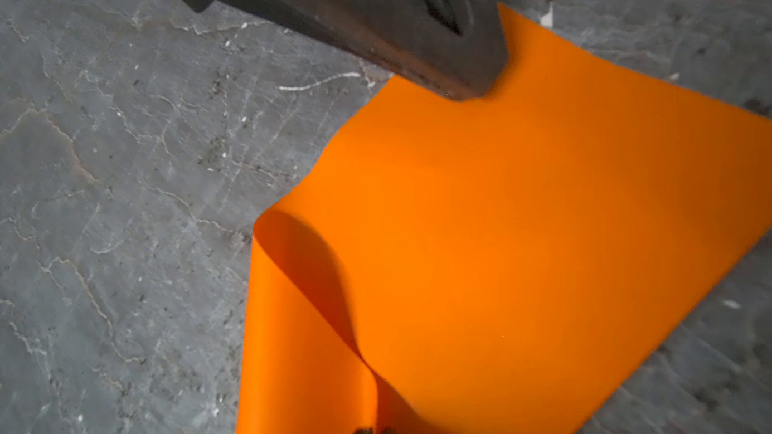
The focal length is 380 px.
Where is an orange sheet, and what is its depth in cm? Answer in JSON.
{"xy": [496, 240], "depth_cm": 9.8}
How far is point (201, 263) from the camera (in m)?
0.134
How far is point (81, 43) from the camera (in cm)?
19.4
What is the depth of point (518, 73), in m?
0.106
